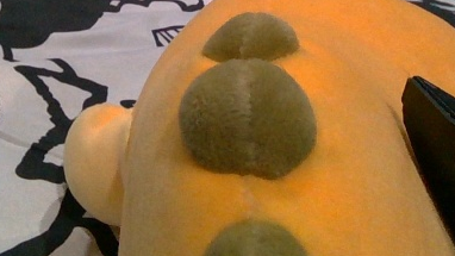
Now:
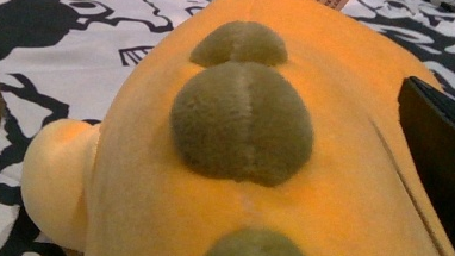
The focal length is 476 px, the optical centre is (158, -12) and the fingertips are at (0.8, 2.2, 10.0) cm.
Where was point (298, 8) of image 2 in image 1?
out of view
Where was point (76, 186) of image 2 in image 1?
[112, 169]
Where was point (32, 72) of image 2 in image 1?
[70, 56]
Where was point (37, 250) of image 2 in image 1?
[86, 226]
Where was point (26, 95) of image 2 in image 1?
[66, 79]
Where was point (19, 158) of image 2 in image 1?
[62, 140]
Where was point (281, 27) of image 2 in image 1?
[303, 7]
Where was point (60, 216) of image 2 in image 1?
[99, 196]
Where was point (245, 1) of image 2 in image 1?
out of view
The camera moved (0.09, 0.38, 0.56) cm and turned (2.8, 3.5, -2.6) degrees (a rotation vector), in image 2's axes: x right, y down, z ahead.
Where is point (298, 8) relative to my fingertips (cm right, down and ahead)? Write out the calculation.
Match in image 1: out of view, so can't triangulate
Estimated depth ~ 17.6 cm
Right of the camera = (x - centre x) * depth / focal length = (298 - 158) * 17.6 / 476 = 5.2 cm
Down from the camera = (y - centre y) * depth / focal length = (8 - (-12)) * 17.6 / 476 = 0.7 cm
From the fingertips = (right, down, depth) - fingertips = (5.2, 0.7, 17.6) - (0.8, 2.2, 10.0) = (4.4, -1.5, 7.6) cm
Would the fingertips close on that exact spot? no
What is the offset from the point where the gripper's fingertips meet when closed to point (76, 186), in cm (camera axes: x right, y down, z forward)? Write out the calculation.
Match in image 1: (112, 169)
Lens distortion: small
With the camera's turn undone = (112, 169) rotated by (-2.8, -3.5, 2.6) degrees = (72, 195)
Parallax in y = 195 - 186 = 9 px, too small to triangulate
Estimated depth ~ 16.1 cm
Right of the camera = (x - centre x) * depth / focal length = (76 - 158) * 16.1 / 476 = -2.8 cm
Down from the camera = (y - centre y) * depth / focal length = (186 - (-12)) * 16.1 / 476 = 6.7 cm
From the fingertips = (right, down, depth) - fingertips = (-2.8, 6.7, 16.1) - (0.8, 2.2, 10.0) = (-3.6, 4.5, 6.1) cm
Would the fingertips close on that exact spot? no
